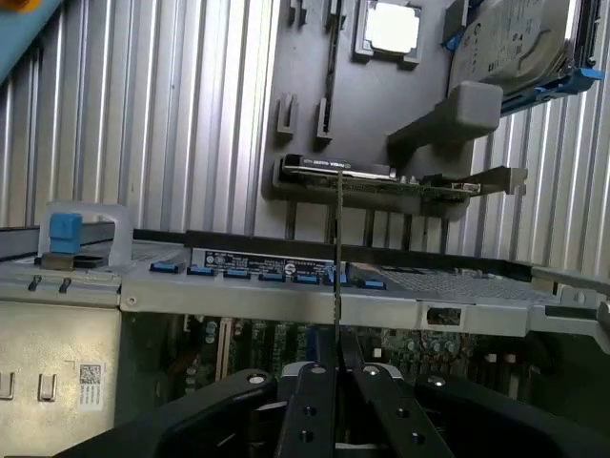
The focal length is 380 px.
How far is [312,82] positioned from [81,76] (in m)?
0.211

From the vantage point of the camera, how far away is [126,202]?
345 mm

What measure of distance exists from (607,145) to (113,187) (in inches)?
20.03

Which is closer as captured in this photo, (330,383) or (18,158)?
(330,383)

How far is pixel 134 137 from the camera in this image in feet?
1.129

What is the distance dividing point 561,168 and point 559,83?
20.0 cm

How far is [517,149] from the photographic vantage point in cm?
39.0

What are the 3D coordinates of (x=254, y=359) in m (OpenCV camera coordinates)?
(-0.046, 0.118, 0.352)

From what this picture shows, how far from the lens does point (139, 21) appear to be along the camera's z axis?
0.341 m

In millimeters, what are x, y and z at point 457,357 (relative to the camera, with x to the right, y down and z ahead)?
(153, 124, 374)

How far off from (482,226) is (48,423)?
1.275ft

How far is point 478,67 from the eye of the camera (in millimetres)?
317

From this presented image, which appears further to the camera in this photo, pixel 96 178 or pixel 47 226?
pixel 96 178

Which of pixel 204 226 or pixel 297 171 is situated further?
pixel 204 226

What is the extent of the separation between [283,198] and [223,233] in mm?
66

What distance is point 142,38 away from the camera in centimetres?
34.2

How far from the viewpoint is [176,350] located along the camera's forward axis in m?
0.328

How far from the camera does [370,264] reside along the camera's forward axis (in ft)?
1.163

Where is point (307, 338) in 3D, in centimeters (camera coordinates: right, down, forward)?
(0.3, 9.9, 35.6)

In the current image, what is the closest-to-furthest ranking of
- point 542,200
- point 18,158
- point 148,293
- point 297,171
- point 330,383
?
point 330,383, point 148,293, point 297,171, point 18,158, point 542,200

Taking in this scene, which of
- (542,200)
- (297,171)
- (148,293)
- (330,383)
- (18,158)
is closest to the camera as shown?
(330,383)

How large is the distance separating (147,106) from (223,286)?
233 millimetres

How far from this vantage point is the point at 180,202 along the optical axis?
13.83 inches
